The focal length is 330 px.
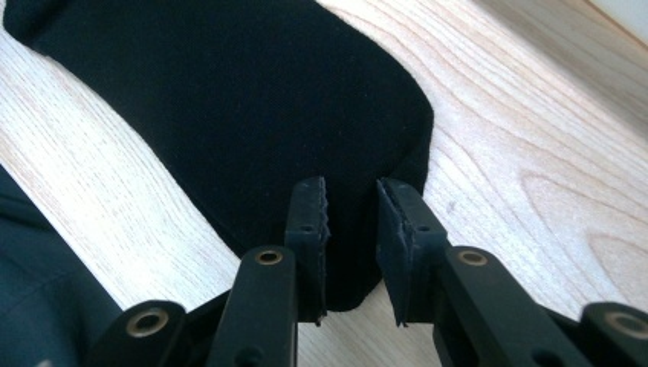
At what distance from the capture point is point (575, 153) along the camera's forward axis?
112 mm

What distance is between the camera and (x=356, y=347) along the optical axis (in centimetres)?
11.2

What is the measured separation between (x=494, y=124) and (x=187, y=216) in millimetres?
115

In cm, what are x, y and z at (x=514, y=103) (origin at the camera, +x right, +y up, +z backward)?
(6.7, 2.8, -11.6)

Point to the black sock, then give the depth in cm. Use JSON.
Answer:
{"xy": [230, 98], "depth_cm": 10.6}

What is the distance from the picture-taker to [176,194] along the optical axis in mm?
122

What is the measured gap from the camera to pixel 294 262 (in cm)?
6.7

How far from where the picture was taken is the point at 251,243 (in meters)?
0.100

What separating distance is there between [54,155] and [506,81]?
0.175 metres

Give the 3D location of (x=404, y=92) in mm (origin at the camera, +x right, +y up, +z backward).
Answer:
(24, 27, -100)

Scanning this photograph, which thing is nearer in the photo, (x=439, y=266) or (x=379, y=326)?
(x=439, y=266)

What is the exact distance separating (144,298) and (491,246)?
0.124 m

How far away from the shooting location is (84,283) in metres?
0.192

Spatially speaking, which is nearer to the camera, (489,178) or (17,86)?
(489,178)

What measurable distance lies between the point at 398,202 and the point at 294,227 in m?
0.027

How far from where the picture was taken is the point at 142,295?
0.122 metres

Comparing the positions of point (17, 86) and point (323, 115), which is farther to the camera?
point (17, 86)

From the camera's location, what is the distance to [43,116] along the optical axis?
0.135 metres
